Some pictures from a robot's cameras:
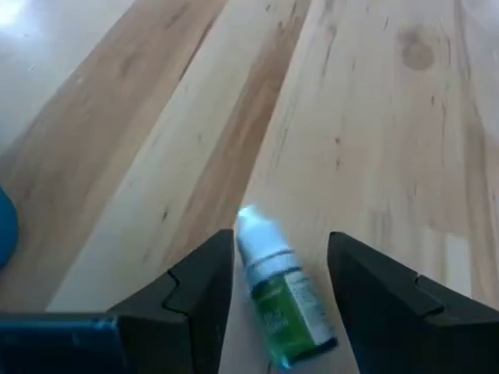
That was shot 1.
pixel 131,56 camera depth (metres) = 0.16
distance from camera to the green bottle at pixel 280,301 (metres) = 0.10
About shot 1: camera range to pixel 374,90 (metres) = 0.17
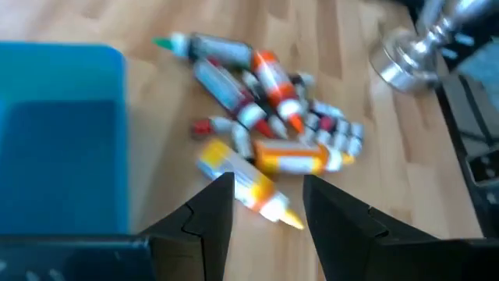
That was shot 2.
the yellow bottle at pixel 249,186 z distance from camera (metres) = 0.24
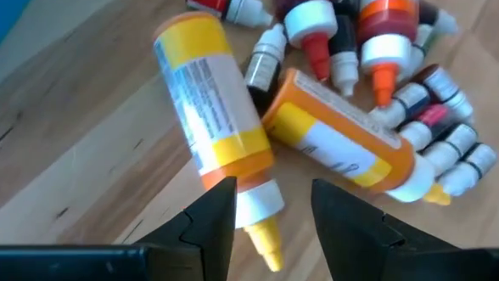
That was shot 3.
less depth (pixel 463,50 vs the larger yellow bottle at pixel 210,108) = larger yellow bottle at pixel 210,108
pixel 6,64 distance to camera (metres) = 0.13
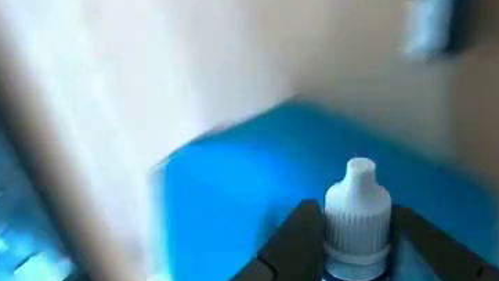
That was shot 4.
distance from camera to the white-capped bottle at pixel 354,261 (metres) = 0.09
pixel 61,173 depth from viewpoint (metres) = 0.37
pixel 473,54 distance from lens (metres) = 0.14
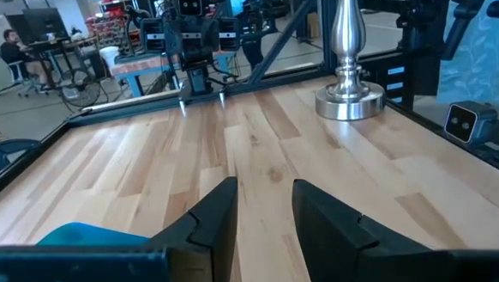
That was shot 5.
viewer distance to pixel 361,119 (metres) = 0.51
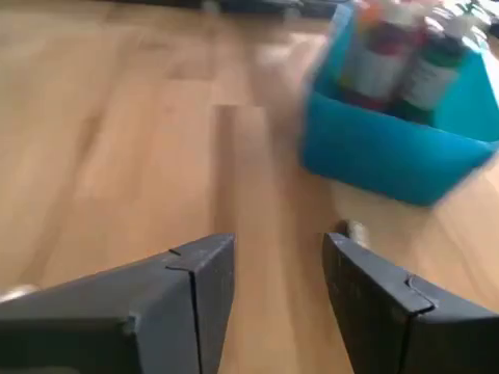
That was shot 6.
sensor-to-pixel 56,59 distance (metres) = 0.36
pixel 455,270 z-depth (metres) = 0.22
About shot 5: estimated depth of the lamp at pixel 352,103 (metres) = 0.51
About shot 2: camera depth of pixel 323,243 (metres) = 0.09
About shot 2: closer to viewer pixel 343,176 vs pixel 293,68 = pixel 343,176
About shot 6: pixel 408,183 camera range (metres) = 0.23
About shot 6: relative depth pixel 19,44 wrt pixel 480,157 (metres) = 0.17
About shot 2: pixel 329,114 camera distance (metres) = 0.33
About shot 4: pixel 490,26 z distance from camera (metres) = 0.14
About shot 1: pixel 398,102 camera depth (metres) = 0.17
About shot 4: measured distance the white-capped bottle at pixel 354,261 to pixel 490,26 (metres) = 0.10
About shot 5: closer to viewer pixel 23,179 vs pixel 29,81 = pixel 23,179
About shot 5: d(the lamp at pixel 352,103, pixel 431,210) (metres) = 0.26
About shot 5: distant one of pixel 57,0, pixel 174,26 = pixel 57,0
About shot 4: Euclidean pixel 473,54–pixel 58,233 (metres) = 0.37
